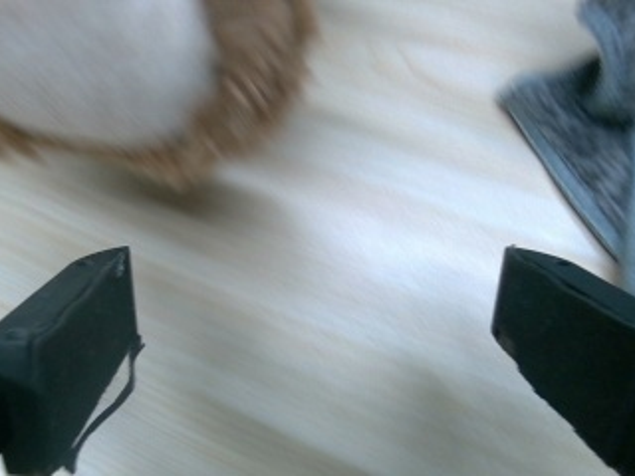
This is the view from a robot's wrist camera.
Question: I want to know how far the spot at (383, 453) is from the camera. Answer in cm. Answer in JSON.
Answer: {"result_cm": 10.9}

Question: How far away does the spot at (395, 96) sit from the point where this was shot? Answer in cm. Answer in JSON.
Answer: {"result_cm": 16.4}

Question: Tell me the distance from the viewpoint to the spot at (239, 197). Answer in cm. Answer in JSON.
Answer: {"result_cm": 13.9}

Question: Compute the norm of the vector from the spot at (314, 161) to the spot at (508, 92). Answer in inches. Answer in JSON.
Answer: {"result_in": 2.9}

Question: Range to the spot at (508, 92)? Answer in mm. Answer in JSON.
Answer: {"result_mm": 158}

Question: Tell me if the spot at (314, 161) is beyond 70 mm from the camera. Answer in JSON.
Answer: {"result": true}

